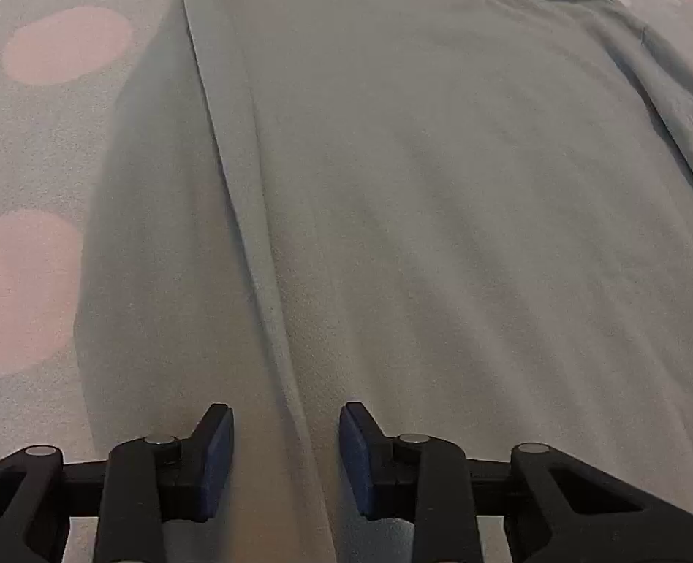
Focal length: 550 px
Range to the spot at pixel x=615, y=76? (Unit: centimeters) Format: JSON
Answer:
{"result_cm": 37.7}
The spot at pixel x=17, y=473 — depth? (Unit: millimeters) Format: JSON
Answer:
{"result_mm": 80}
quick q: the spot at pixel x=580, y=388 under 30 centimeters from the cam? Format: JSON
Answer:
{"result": true}
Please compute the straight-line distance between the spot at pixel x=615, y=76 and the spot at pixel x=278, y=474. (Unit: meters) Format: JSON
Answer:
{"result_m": 0.390}
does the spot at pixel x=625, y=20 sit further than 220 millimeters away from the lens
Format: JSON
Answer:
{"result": true}
